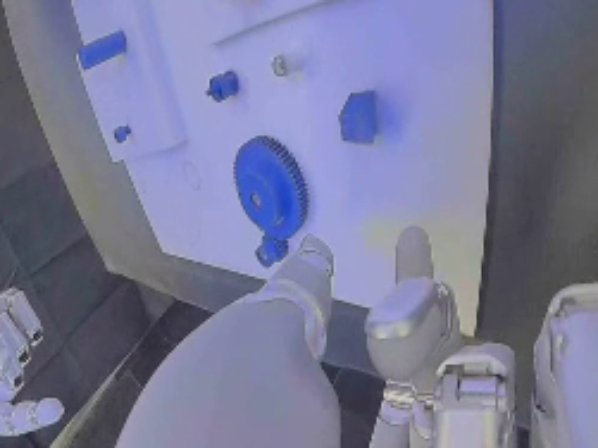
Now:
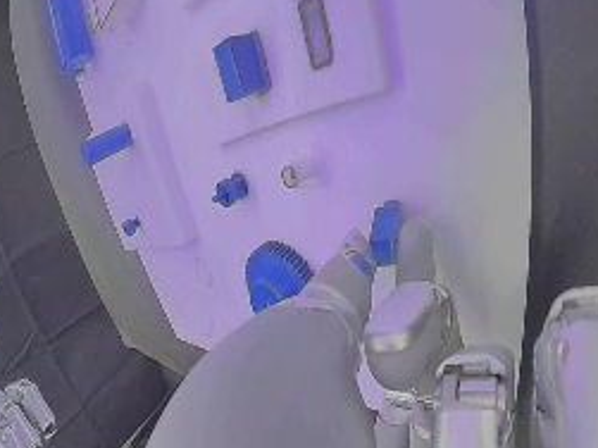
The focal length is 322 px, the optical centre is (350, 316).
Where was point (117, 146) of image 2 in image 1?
[110, 53]
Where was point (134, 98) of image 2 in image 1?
[130, 7]
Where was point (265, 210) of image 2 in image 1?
[255, 104]
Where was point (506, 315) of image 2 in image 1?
[472, 196]
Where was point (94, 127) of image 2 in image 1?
[85, 39]
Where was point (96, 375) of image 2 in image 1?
[79, 307]
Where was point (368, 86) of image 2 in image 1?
out of view
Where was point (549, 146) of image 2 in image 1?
[510, 42]
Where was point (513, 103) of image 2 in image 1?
[479, 3]
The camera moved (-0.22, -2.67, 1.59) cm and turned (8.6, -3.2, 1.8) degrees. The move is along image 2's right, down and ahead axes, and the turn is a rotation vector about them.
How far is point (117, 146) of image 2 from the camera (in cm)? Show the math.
Same point in image 1: (110, 53)
Lens distortion: too large to triangulate
Estimated depth: about 18.8 cm
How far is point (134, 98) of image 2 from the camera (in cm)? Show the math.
Same point in image 1: (130, 7)
Lens distortion: too large to triangulate
Estimated depth: about 18.1 cm
